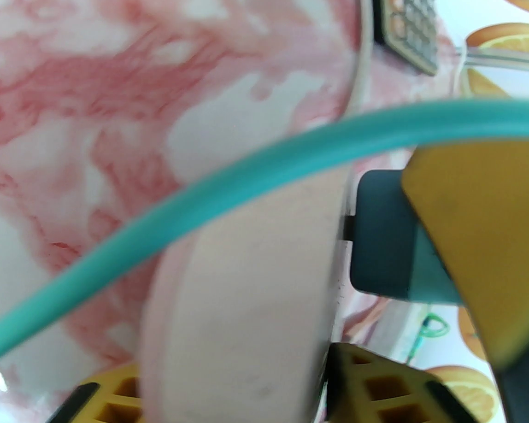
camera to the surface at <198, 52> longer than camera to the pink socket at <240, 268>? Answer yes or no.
Yes.
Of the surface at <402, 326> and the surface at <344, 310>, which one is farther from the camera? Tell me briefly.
The surface at <402, 326>, by depth.
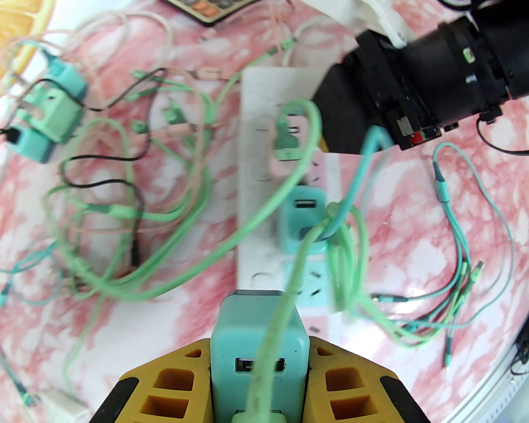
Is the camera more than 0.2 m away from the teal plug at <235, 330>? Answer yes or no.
No.
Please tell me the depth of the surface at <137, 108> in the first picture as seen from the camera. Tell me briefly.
Roughly 0.08 m from the viewpoint.
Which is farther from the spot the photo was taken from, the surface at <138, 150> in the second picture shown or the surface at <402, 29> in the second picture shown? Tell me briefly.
It's the surface at <138, 150> in the second picture shown.
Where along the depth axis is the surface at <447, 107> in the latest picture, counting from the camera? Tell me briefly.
Somewhere near 0.12 m.
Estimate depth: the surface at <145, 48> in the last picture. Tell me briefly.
Somewhere near 0.27 m.
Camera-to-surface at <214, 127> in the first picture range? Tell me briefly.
Its depth is about 0.10 m.
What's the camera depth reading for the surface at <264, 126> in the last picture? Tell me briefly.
Depth: 0.21 m.
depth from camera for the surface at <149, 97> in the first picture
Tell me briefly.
I'd say 0.08 m.
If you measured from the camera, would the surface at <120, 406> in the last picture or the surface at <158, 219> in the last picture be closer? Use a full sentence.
The surface at <120, 406> in the last picture is in front.
